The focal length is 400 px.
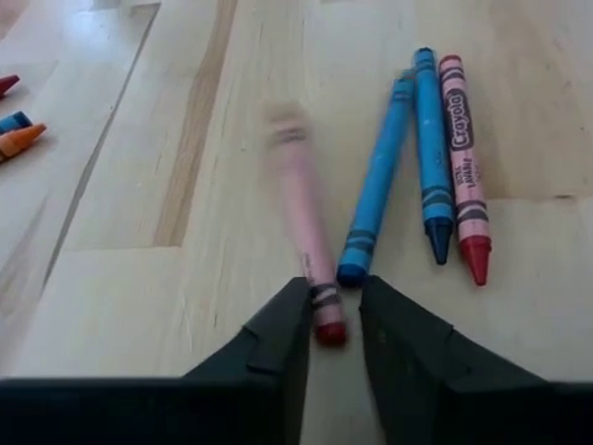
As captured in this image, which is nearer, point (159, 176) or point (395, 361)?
point (395, 361)

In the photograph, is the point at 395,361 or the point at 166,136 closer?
the point at 395,361

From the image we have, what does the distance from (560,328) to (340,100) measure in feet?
0.34

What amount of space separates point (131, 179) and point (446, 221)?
110 mm

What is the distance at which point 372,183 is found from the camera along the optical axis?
0.401 ft

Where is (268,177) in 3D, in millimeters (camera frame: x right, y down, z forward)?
(-10, -15, 138)

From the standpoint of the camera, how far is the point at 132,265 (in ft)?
0.42

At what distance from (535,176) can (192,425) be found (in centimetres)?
12.5

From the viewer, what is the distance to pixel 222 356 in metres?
0.06

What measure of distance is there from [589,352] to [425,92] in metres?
0.09

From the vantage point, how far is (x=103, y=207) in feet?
0.47

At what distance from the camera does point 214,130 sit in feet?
0.51

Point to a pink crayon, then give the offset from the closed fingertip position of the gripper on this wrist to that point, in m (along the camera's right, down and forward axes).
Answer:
(303, 210), offset (-0.009, -0.024, 0.019)

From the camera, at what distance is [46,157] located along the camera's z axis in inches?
6.34

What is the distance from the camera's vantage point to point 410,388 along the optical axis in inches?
2.69

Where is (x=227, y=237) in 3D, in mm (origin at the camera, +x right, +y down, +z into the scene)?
(-22, 5, 128)

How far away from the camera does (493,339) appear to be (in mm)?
100
